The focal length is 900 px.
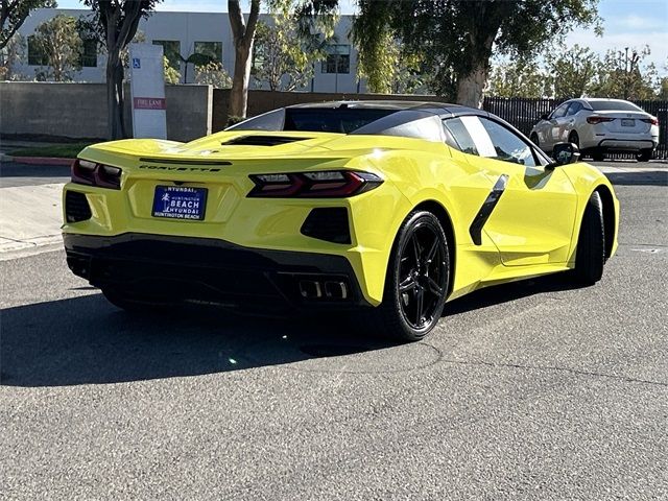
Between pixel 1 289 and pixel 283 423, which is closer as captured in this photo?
pixel 283 423

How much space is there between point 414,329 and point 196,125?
19.9 metres

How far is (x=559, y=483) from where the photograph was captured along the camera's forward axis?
3354 mm

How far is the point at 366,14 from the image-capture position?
927 inches

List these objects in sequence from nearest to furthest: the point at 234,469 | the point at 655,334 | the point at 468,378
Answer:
the point at 234,469
the point at 468,378
the point at 655,334

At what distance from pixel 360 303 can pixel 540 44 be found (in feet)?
64.7

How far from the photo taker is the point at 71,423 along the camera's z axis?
12.7 feet

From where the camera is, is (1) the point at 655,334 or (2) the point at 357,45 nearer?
(1) the point at 655,334

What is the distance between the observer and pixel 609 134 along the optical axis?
62.8 ft

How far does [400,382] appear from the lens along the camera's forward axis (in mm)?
4504

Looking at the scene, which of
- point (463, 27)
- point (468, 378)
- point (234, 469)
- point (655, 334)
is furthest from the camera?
point (463, 27)

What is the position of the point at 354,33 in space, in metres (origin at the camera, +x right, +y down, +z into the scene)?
(0.55, -5.84, 24.31)

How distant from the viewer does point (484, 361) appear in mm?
4957

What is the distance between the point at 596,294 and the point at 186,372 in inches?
140

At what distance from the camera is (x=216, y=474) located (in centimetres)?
335

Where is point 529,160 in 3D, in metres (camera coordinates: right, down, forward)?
(1.43, -0.66, 6.59)

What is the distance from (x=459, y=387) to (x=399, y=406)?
1.49 ft

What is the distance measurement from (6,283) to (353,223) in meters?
3.47

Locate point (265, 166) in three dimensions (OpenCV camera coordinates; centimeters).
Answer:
(-36, -44, 468)

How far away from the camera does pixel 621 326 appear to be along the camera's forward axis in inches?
231

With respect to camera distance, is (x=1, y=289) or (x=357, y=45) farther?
(x=357, y=45)

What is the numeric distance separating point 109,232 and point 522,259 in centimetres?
286

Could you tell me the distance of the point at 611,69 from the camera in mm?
50312
